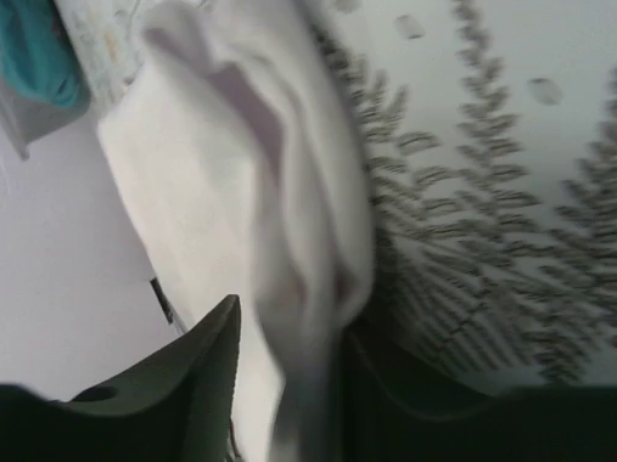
Could you estimate how much farther the spot at pixel (52, 114) is from the camera than the spot at pixel (161, 418)? Measure in cm. Roughly is fine. Spell it out.
Forty-four centimetres
How much distance separates the camera from the spot at pixel (432, 84)? Measure in cm. Roughly is fine. Spell it out.
Eight centimetres
Is the spot at pixel (49, 207) located more distant from the camera compared to the spot at pixel (334, 48)? Yes or no?
Yes
What depth does the camera see the spot at pixel (382, 254) at? Measure in cm. Roughly is fine. Spell it out.
Twelve centimetres
Along the viewing direction, how far away is the spot at pixel (173, 376)? Measure in cm. Roughly is fine. Spell it out.
Eight centimetres
Please compute the straight-line distance between the spot at pixel (173, 376) and the spot at pixel (382, 254). Measure in cm. Roughly is fine. Spell it out.
Six centimetres
